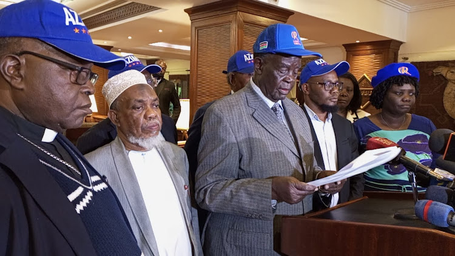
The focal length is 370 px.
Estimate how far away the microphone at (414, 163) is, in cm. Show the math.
Opposite edges: (367, 140), (454, 180)
Real span across the view ≈ 32.6 cm
Span in pixels = √((454 − 367)² + (180 − 140)²) = 96 px
Depth = focal length × real span / span in pixels = 370 × 32.6 / 96 = 125.6 cm
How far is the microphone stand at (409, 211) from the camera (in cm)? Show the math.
Opposite edges: (409, 171), (408, 220)
Real span across the view ≈ 15.9 cm
Span in pixels = √((409 − 408)² + (220 − 171)²) = 49 px
Depth = focal length × real span / span in pixels = 370 × 15.9 / 49 = 120.1 cm
